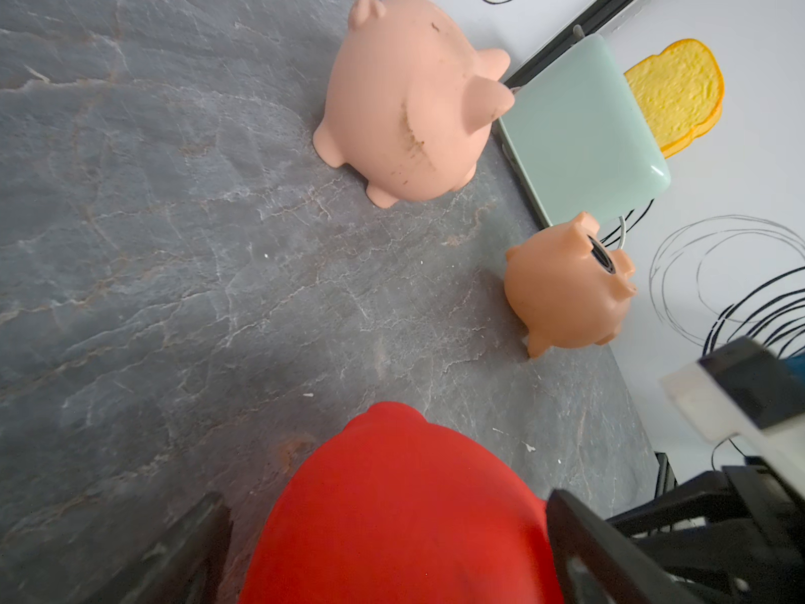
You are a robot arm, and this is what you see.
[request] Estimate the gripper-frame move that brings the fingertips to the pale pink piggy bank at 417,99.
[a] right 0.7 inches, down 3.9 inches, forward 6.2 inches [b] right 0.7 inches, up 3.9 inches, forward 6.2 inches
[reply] b
